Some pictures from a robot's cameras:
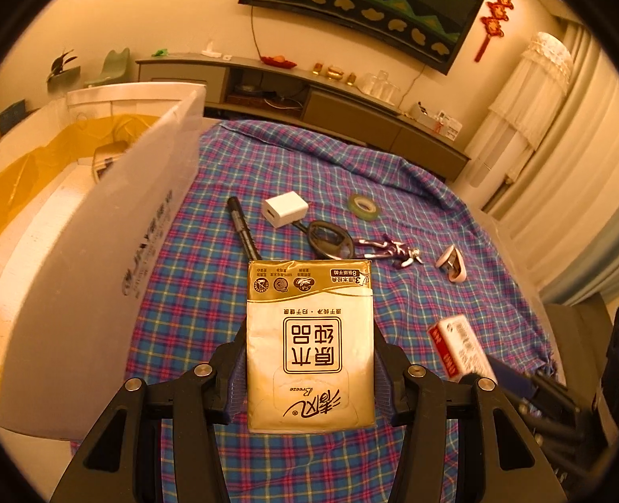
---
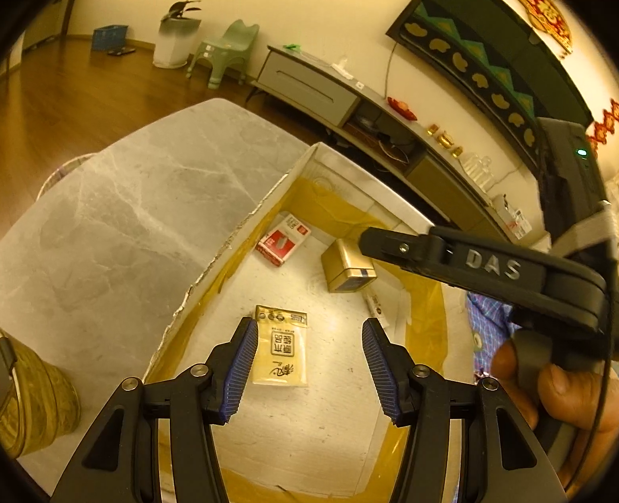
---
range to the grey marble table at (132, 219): 231 mm
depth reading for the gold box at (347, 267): 279 mm
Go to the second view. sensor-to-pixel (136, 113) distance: 987 mm
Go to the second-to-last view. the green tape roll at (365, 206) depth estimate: 349 mm
